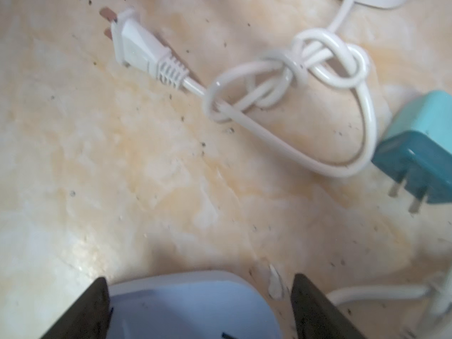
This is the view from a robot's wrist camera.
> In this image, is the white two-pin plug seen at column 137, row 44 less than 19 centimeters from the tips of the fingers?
yes
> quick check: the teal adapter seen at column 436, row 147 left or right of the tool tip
right
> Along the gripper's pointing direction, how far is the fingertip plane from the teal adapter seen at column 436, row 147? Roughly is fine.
5 centimeters
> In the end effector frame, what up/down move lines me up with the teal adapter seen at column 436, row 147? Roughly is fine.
up 4 centimeters
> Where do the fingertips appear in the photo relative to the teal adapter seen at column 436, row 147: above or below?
below
